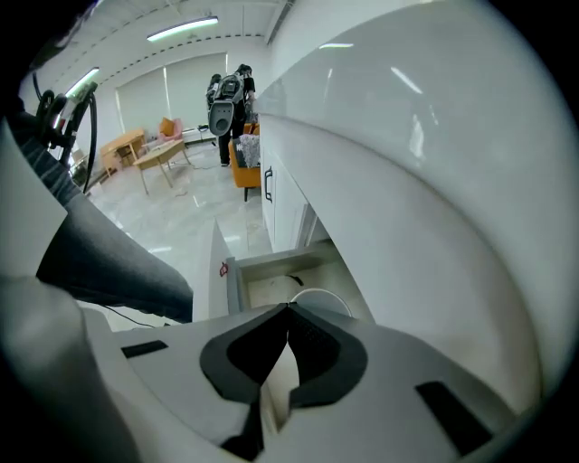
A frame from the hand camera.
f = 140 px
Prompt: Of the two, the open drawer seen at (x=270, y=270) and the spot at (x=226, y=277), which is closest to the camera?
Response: It looks like the spot at (x=226, y=277) is nearer.

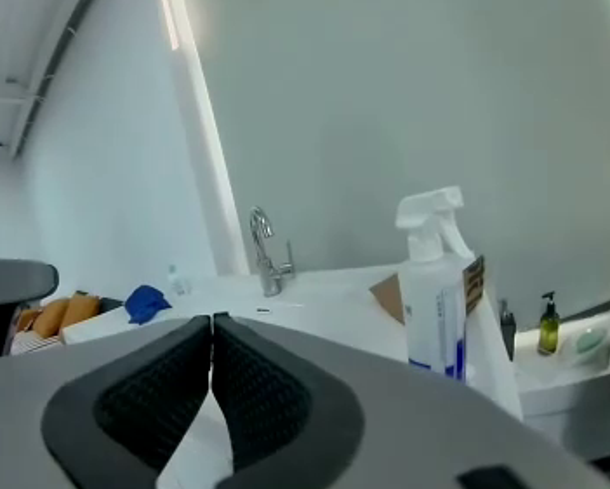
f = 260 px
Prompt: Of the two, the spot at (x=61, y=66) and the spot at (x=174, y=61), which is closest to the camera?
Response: It looks like the spot at (x=174, y=61) is nearer.

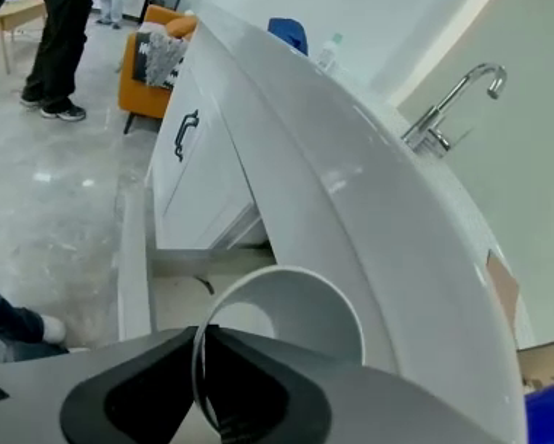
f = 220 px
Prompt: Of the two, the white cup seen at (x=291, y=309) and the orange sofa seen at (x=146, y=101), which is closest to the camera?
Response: It looks like the white cup is nearer.

